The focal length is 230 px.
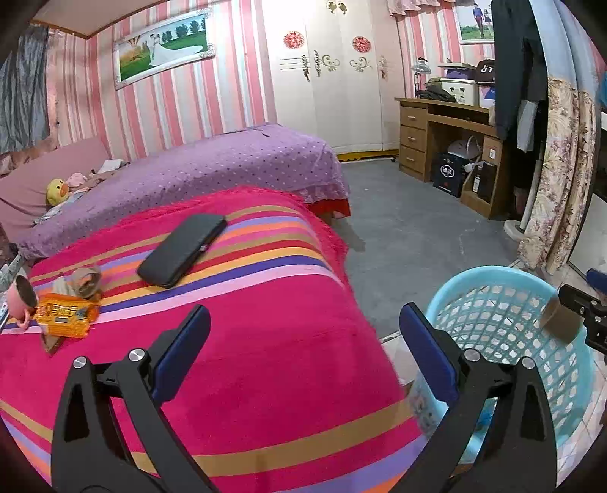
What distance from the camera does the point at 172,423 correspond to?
0.117 m

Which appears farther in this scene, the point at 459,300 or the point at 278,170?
the point at 278,170

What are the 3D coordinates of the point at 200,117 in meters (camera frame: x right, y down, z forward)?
(-1.240, -1.476, 2.327)

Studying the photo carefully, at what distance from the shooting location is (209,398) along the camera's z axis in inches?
5.48

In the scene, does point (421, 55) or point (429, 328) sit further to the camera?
point (421, 55)

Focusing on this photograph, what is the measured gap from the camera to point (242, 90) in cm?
230.7

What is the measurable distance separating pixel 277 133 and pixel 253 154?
567 millimetres

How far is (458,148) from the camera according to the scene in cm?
150.4

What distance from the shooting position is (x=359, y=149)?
8.075ft

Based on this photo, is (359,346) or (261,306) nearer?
(359,346)

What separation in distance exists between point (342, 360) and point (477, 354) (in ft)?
0.399

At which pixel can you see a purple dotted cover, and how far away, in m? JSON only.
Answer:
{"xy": [228, 167], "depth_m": 0.912}

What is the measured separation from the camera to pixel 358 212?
145.4 centimetres

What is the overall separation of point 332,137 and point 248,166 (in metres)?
1.695

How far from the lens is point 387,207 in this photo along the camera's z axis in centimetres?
148.0

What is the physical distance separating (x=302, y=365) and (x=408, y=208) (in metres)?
1.492

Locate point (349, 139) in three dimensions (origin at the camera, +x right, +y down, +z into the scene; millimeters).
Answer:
(501, -1116, 2379)

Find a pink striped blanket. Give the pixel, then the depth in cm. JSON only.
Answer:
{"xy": [247, 341], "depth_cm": 18.5}

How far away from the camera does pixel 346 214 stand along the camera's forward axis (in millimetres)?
1123
